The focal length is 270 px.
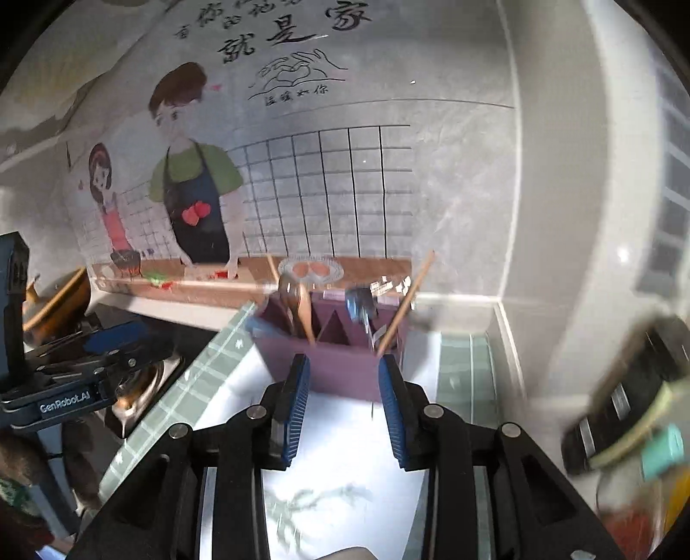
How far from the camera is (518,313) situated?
0.953 ft

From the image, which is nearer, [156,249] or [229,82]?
[229,82]

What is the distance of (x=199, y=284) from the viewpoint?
53.3cm

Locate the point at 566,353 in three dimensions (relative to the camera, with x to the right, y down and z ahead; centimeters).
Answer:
(20.2, 5.6, 17.3)

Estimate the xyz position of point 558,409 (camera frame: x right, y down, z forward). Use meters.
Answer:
(0.242, 0.132, 0.203)

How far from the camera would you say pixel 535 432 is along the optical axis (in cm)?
22.5

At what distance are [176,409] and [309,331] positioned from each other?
240 millimetres

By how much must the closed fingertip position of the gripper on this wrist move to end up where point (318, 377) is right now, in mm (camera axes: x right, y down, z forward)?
(-32, 68, 185)

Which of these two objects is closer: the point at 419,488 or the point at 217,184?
the point at 419,488

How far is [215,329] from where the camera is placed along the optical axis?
0.475 m

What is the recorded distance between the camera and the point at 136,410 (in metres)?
0.301

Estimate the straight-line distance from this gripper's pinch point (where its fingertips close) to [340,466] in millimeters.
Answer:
199

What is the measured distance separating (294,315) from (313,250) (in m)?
0.125

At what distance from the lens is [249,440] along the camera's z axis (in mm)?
64

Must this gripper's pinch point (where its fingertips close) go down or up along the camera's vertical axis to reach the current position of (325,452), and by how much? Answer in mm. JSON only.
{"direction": "down", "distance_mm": 149}

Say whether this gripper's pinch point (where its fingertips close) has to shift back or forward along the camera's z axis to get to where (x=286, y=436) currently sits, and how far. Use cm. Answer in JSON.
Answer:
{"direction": "back", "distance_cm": 5.9}

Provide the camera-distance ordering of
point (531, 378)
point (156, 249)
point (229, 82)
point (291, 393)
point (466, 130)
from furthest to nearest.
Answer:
point (156, 249), point (229, 82), point (466, 130), point (531, 378), point (291, 393)

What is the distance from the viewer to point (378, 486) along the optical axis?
22.5 centimetres

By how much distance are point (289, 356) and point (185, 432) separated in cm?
24.4

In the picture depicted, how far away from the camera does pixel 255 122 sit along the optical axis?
0.315 m

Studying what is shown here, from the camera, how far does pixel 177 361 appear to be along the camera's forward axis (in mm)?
385

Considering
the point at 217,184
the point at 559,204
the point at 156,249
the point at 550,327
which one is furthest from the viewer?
the point at 156,249

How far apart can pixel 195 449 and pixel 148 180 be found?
586 millimetres

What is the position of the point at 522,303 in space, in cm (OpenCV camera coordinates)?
(22.5, 1.4, 28.0)

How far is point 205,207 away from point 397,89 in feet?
1.224

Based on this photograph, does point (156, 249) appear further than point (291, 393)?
Yes

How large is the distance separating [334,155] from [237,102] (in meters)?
0.181
